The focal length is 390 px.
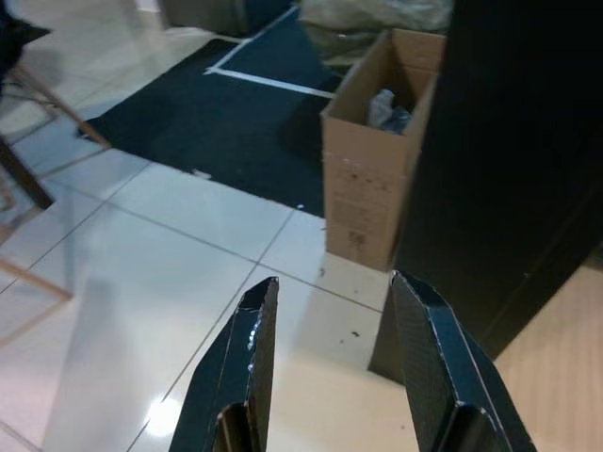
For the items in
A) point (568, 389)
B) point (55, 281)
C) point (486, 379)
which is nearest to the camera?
point (486, 379)

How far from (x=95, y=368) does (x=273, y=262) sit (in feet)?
1.519

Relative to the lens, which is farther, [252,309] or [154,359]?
[154,359]

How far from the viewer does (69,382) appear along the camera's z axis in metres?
0.812

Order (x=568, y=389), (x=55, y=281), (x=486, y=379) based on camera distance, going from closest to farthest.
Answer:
(x=486, y=379)
(x=568, y=389)
(x=55, y=281)

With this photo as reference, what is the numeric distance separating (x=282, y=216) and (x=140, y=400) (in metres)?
0.571

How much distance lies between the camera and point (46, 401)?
0.790 m

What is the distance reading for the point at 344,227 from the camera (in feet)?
3.084

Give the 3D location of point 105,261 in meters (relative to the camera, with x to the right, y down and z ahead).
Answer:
(-0.520, 0.092, 1.004)

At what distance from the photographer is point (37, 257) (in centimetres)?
101.2

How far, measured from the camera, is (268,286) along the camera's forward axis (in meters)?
0.096

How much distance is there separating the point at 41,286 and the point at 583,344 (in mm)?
1211

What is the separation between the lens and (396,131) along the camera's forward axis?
0.915 metres

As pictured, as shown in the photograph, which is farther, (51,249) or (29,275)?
(51,249)

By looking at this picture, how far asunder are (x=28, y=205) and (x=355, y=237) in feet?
3.159

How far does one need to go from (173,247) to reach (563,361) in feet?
3.133

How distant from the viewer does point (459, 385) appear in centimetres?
6.8

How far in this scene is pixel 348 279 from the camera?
973mm

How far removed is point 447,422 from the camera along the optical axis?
6.8cm

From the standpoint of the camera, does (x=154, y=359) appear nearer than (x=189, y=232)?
Yes

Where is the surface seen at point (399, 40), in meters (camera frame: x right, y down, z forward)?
(0.235, -0.459, 0.947)

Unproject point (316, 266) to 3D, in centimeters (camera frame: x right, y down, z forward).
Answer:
(3.0, 10.6, 99.7)

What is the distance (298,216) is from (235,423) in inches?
41.02
